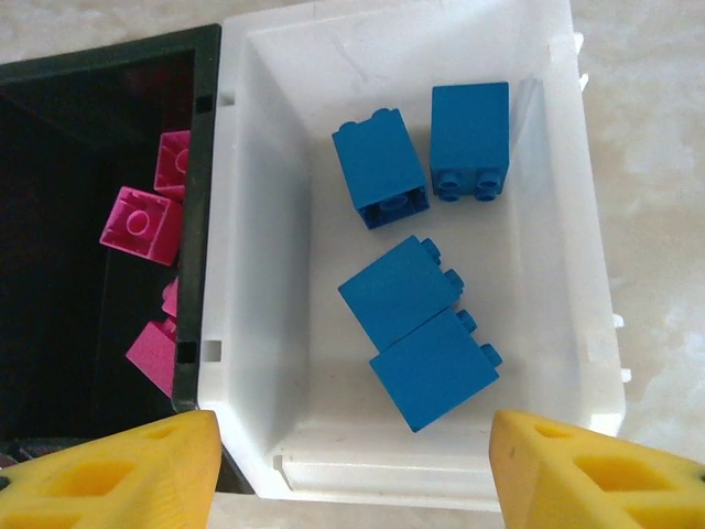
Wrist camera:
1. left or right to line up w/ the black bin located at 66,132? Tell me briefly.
Left for the black bin located at 66,132.
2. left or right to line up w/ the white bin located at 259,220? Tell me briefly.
Left for the white bin located at 259,220.
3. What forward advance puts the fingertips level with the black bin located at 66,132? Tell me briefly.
159 mm more.
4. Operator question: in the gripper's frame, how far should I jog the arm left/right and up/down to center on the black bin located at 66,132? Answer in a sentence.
The gripper should go 146 mm left and 40 mm up.
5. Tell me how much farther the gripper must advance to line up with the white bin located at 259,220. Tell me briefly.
84 mm in the pointing direction.
